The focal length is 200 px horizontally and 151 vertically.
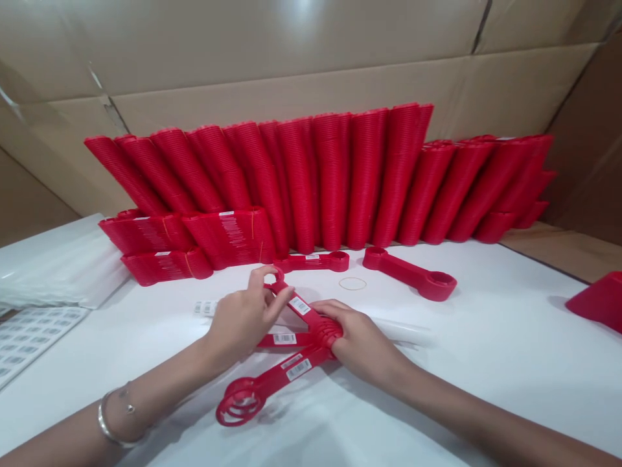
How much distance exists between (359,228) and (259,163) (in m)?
0.268

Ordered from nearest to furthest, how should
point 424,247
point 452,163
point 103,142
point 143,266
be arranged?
point 103,142, point 143,266, point 452,163, point 424,247

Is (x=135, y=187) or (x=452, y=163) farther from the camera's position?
(x=452, y=163)

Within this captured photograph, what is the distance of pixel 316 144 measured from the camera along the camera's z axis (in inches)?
13.62

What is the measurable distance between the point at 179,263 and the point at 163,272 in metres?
0.047

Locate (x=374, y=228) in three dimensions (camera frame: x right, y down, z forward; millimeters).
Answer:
(135, -15, 479)

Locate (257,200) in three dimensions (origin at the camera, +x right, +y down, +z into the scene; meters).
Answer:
(-0.106, -0.086, 0.388)

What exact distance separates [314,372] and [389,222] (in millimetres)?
360

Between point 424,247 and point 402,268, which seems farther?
point 424,247

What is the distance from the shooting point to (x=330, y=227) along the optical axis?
0.455 m

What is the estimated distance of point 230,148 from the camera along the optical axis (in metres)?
0.328

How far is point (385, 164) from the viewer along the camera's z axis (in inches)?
15.23

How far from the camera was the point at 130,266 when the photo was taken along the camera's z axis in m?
0.347

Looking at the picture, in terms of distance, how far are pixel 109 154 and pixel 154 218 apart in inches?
5.89

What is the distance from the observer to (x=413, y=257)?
1.498 feet

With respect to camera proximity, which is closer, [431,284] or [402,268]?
[431,284]

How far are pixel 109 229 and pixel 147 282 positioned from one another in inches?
6.08

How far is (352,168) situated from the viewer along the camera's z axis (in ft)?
1.251

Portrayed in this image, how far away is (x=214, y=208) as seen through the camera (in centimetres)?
36.8

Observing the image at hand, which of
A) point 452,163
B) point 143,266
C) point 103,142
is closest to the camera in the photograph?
point 103,142

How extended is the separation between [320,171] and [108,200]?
0.596m

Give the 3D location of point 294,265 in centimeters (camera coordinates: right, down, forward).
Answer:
(-3.6, 8.6, 40.9)

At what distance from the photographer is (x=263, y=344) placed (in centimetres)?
23.6
